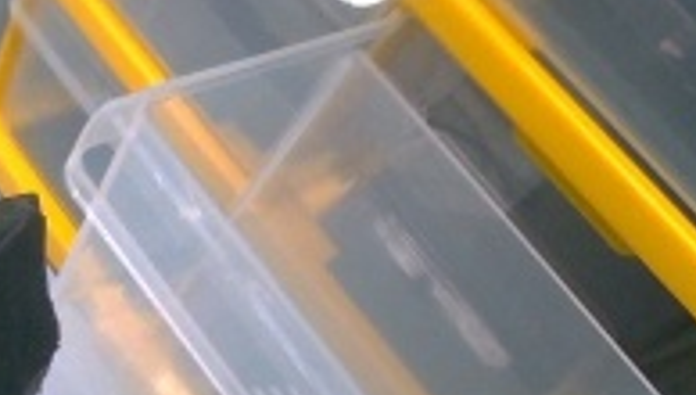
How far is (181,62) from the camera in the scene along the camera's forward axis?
0.251m

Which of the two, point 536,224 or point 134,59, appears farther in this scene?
point 134,59

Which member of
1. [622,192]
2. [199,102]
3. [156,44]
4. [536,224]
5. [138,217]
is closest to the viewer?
[138,217]

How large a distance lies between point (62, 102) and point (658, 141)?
0.214 metres

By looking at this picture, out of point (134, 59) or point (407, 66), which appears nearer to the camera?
point (407, 66)

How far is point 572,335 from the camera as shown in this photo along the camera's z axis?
0.188m

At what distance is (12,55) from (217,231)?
0.714ft

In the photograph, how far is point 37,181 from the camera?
319 mm

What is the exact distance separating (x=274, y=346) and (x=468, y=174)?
92 mm

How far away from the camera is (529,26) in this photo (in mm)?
185

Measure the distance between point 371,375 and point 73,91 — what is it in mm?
141

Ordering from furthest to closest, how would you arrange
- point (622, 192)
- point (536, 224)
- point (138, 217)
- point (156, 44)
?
point (156, 44)
point (536, 224)
point (622, 192)
point (138, 217)

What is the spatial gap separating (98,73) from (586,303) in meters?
0.174

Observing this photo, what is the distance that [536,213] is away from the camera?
0.196 m

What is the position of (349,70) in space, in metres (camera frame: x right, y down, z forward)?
(0.000, -0.033, 0.205)

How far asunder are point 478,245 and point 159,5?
13.0 cm

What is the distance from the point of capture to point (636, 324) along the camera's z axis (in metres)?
0.191

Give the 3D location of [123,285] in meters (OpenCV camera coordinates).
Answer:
(-0.047, 0.018, 0.161)

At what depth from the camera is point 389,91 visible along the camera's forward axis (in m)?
0.201

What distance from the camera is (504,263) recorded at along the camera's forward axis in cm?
19.7

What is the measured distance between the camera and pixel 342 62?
0.198m

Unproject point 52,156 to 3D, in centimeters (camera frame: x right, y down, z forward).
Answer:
(-12.1, -1.7, 31.0)

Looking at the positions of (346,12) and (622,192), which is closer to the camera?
(622,192)
